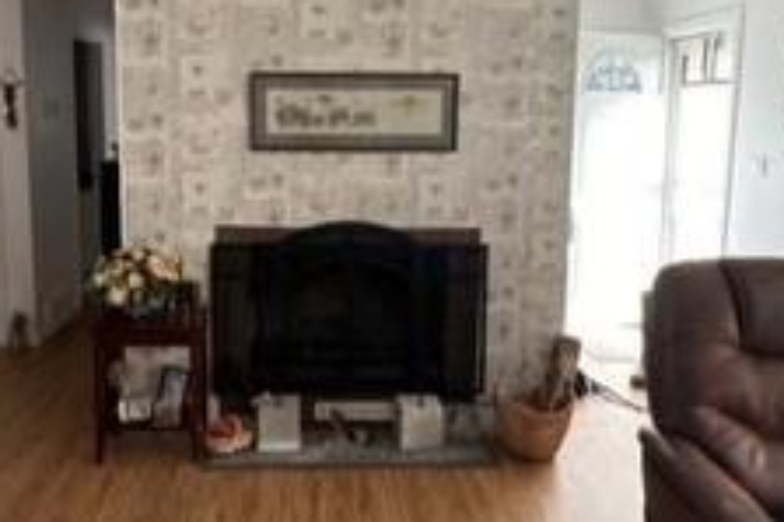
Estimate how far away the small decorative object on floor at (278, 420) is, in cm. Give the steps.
Edges: (278, 394), (278, 453)
Physical span ≈ 26.5 cm
Span in pixels = 453 - 394 = 59 px
Focal length ≈ 720 px
Distance from the camera = focal length · physical span / span in pixels = 720 · 26.5 / 59 = 323.4 cm
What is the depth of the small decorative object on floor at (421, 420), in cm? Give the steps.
Edges: (421, 395), (421, 451)
Physical span ≈ 25.6 cm
Span in pixels = 451 - 395 = 56 px
Distance from the camera = focal length · physical span / span in pixels = 720 · 25.6 / 56 = 329.1 cm
